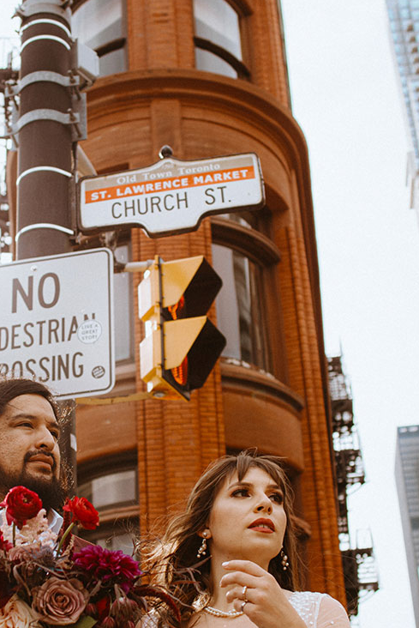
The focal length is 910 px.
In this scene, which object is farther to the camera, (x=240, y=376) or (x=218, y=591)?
(x=240, y=376)

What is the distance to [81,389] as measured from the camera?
4512 mm

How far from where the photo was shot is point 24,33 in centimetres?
571

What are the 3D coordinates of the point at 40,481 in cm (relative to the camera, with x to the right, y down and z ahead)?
(-53, 53, 282)

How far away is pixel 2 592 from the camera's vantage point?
205cm

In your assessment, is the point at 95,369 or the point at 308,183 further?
the point at 308,183

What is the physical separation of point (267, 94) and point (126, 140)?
9.16 ft

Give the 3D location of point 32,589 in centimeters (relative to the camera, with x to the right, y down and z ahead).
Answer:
(-41, 64, 205)

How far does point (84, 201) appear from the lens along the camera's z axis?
6.09 meters

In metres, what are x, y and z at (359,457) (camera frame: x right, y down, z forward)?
(4.97, 4.80, 30.65)

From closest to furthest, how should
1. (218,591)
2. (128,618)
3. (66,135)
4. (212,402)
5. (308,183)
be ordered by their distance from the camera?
1. (128,618)
2. (218,591)
3. (66,135)
4. (212,402)
5. (308,183)

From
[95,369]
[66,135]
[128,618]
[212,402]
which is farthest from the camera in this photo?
[212,402]

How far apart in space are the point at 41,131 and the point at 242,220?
393 inches

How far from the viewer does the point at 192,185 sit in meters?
6.26

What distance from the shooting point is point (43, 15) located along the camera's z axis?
18.6 feet

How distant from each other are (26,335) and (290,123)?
12356 mm

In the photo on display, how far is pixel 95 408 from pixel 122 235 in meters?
2.67

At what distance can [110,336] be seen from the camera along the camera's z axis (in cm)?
458

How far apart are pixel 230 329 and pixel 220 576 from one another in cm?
1086

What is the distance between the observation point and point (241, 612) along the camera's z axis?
9.84ft

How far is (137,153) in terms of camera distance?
47.1ft

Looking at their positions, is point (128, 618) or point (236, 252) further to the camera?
point (236, 252)

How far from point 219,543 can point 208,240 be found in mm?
10688
